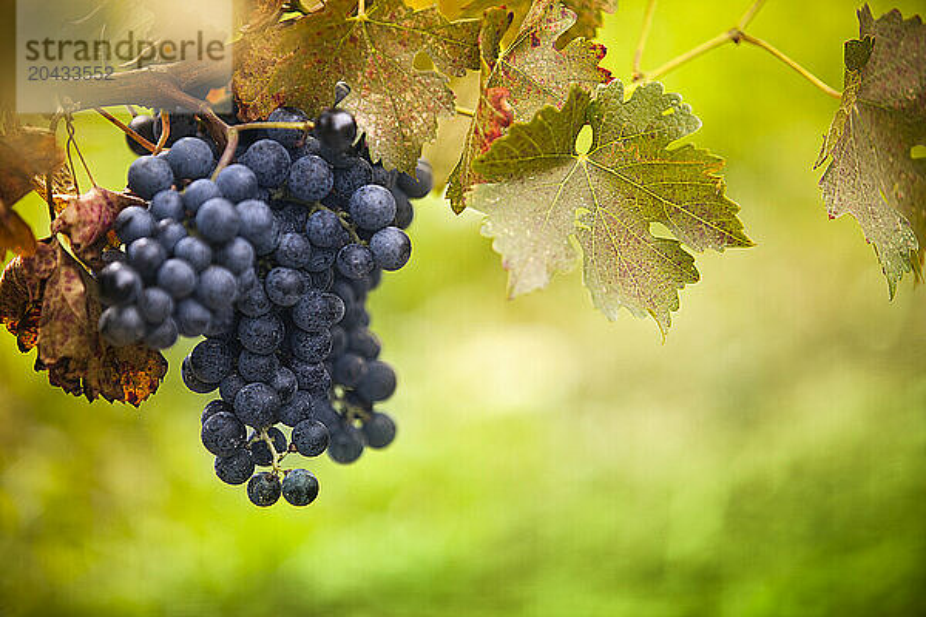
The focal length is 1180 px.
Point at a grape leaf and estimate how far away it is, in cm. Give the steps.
Location: (605, 198)
Endpoints: (476, 170), (738, 219)
Apparent size = sqrt((738 - 476)**2 + (219 - 170)**2) = 267 px
Real size ~ 9.0 cm
Depth = focal length * real size / apparent size = 1180 * 9.0 / 267 = 39.8 cm
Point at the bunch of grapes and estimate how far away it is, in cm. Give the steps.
Location: (267, 290)
Endpoints: (249, 130), (295, 503)
Apparent size = sqrt((295 - 249)**2 + (503 - 130)**2) = 376 px
Real size ~ 12.5 cm
Depth = focal length * real size / apparent size = 1180 * 12.5 / 376 = 39.2 cm
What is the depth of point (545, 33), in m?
0.401
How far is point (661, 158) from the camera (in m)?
0.396
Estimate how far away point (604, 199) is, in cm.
40.2
